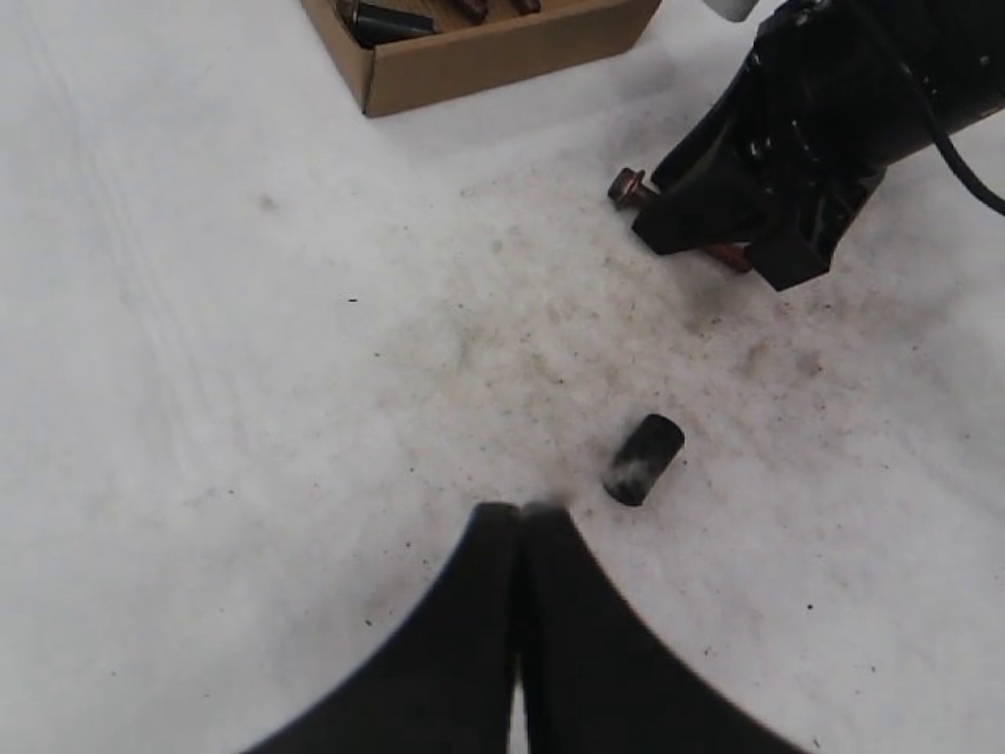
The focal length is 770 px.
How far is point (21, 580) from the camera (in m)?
0.24
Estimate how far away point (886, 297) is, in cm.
37.6
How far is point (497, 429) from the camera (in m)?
0.30
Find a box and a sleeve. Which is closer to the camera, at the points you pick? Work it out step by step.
Box: pixel (503, 54), depth ~ 35.1 cm
Sleeve: pixel (644, 459), depth ~ 29.2 cm
Compare the depths: 29.2 < 35.1
Closer: sleeve
